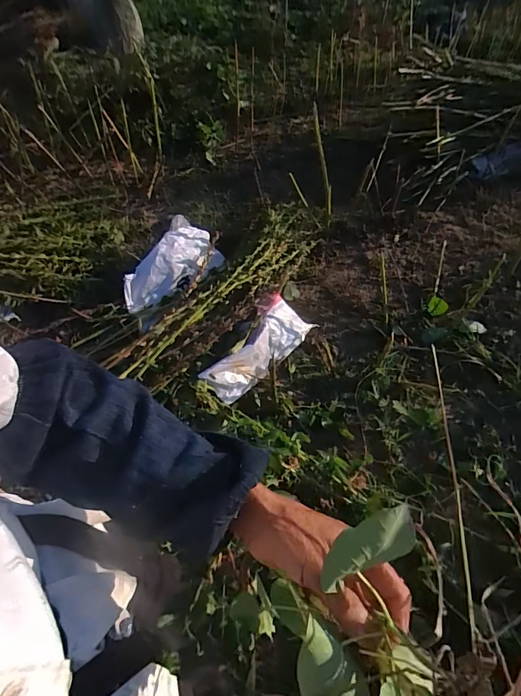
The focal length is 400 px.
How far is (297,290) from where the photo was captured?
1.67 metres

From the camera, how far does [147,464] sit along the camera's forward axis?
31.1 cm

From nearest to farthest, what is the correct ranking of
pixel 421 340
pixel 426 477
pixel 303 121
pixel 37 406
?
pixel 37 406
pixel 426 477
pixel 421 340
pixel 303 121

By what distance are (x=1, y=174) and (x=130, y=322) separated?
135.9 cm

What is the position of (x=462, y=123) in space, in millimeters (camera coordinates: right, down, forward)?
(922, -1024, 1811)

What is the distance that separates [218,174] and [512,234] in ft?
4.98

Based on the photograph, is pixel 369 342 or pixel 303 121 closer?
pixel 369 342

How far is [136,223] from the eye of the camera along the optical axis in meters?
1.92

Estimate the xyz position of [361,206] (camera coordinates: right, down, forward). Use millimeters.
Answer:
(478, -672, 1882)

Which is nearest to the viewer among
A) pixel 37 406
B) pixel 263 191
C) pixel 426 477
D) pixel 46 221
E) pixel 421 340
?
pixel 37 406

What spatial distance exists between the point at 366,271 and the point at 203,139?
1.42 meters

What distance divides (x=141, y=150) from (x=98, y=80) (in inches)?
17.16

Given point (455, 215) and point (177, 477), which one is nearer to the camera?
point (177, 477)

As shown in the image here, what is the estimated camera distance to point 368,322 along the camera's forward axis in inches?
61.17

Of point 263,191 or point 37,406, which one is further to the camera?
point 263,191

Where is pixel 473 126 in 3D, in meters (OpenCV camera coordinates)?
(0.975, -1.012, 1.812)

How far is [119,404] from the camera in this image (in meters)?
0.33

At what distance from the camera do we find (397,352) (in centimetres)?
144.8

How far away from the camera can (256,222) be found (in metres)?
1.88

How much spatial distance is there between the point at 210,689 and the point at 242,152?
2.43 metres

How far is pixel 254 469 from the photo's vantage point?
303mm

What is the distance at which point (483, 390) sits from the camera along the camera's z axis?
1.35 m

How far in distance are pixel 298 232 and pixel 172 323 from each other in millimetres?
803
